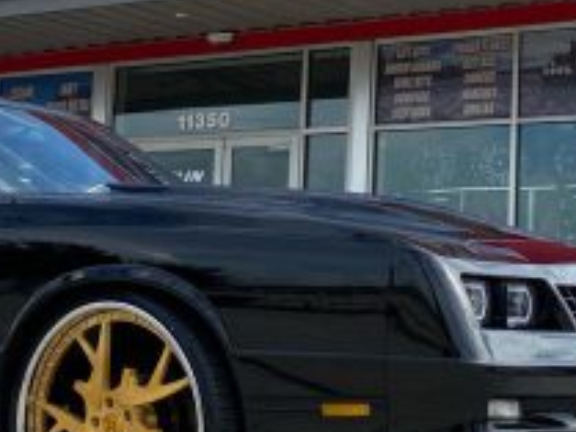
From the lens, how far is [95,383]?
4.68 m

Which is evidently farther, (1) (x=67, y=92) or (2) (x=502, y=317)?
(1) (x=67, y=92)

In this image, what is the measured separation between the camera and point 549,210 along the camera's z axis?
13843 millimetres

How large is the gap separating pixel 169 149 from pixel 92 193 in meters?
11.2

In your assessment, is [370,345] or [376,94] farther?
[376,94]

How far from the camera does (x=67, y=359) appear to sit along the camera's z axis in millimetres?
4862

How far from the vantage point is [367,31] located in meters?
15.0

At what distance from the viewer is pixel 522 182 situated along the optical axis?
14.0m

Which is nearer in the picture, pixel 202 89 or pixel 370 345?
pixel 370 345

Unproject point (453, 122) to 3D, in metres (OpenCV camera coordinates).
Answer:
(1.44, -0.83, 14.54)

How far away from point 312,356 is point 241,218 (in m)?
0.46

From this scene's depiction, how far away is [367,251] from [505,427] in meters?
0.57

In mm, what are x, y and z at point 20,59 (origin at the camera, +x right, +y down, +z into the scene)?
(-2889, -1699, 17471)

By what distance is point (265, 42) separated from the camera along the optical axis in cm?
1575

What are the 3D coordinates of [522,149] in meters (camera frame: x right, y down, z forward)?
(1.97, -0.56, 14.06)

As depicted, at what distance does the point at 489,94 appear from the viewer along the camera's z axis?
14318 mm

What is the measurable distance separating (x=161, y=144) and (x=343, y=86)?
83.1 inches

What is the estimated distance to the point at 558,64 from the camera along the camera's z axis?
1394 centimetres

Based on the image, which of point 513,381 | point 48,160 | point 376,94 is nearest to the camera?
point 513,381

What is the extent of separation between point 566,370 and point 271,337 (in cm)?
77

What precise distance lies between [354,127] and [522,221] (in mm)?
1960

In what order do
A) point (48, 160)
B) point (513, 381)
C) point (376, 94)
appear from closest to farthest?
point (513, 381), point (48, 160), point (376, 94)

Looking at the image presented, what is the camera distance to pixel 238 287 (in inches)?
177
